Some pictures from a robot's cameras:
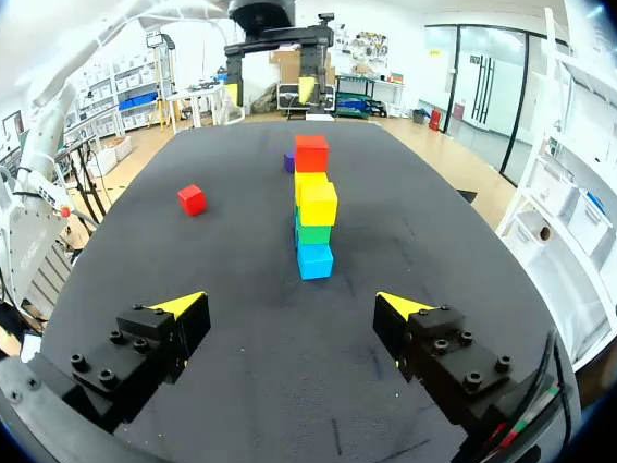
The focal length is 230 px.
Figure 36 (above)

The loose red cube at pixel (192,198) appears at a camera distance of 29 cm.
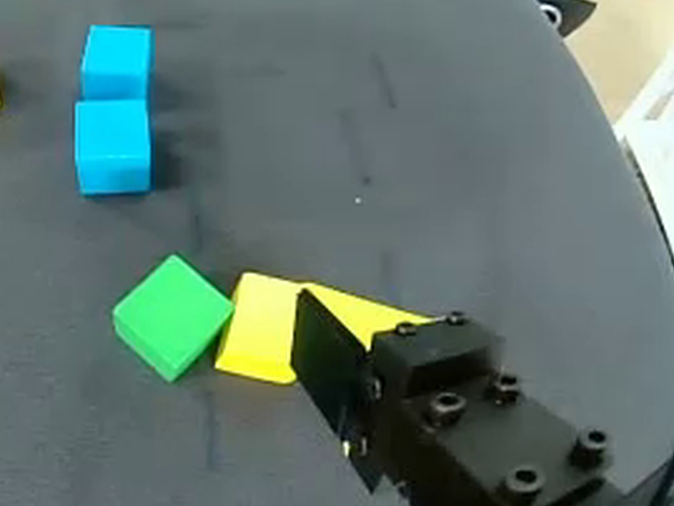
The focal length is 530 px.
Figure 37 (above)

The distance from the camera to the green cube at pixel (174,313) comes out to 17 cm.
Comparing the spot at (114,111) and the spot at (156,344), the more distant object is the spot at (114,111).
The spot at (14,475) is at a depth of 16 cm.
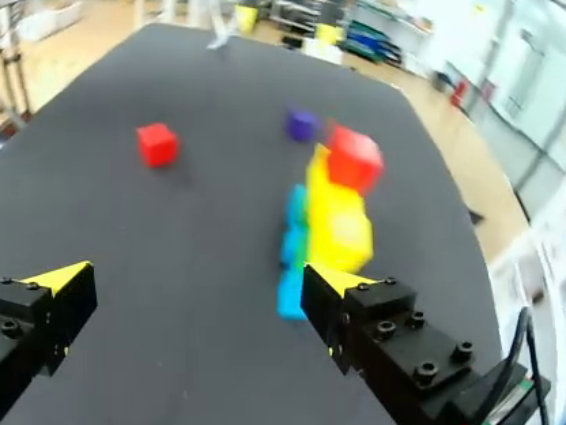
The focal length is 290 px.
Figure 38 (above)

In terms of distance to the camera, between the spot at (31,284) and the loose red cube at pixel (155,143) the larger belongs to the loose red cube at pixel (155,143).
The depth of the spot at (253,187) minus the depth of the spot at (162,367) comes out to 13 cm.
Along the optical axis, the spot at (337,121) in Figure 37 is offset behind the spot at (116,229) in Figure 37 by 6 cm.
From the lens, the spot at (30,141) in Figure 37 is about 21 cm away.
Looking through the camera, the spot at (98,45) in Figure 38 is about 182 cm away.
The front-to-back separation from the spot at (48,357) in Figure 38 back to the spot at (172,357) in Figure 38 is 12 cm.
